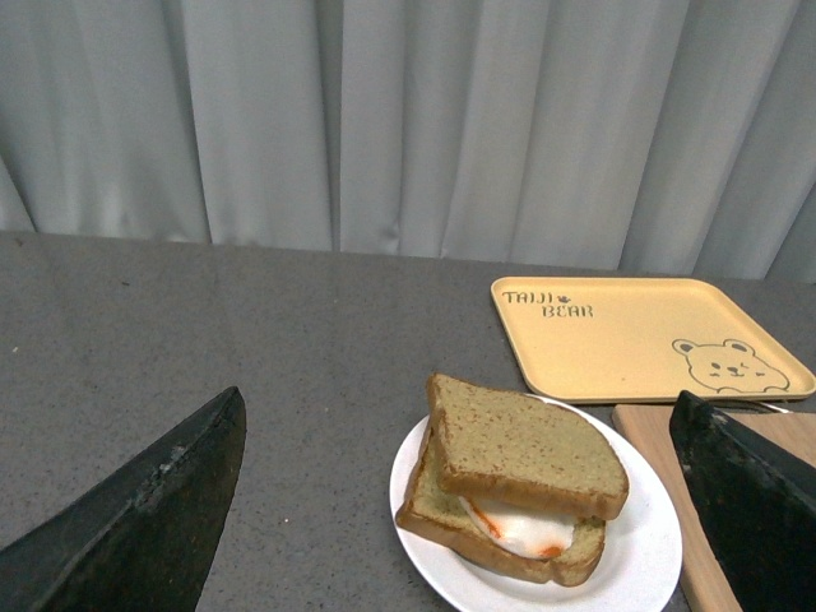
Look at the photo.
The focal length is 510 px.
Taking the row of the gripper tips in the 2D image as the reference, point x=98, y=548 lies below it.
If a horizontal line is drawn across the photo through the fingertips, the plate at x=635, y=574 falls below it.
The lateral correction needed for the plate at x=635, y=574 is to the right.
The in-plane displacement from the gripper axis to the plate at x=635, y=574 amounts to 5.4 in to the right and 9.5 in down.
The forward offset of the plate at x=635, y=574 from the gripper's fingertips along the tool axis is 4.7 in.
